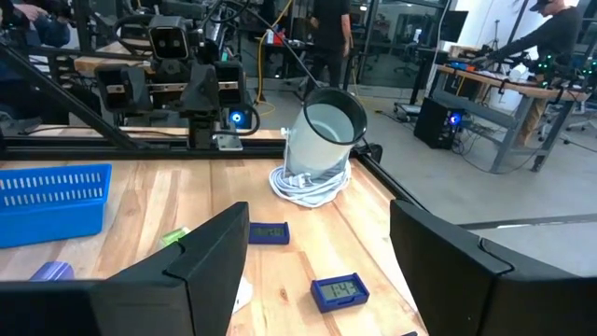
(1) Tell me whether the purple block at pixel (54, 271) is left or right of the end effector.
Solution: left
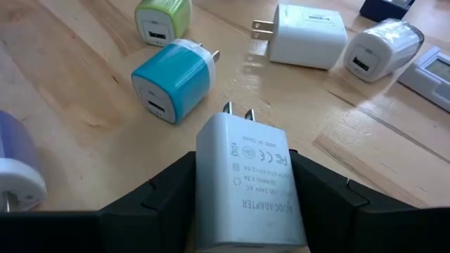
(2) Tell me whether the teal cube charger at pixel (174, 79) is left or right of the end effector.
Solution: left
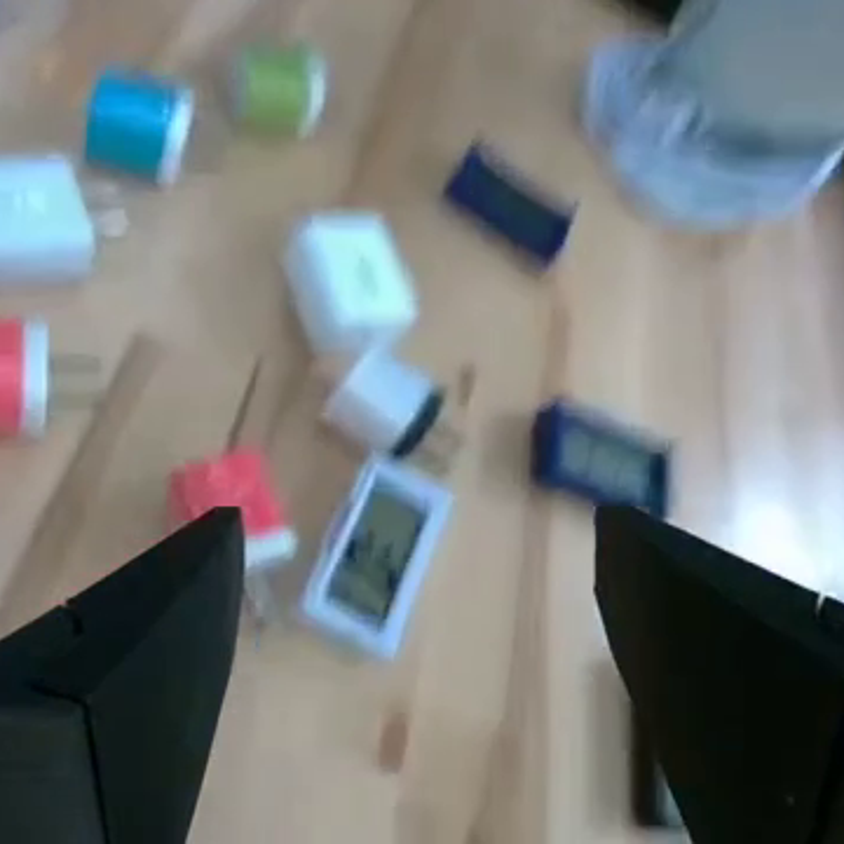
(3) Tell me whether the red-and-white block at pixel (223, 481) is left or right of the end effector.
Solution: left
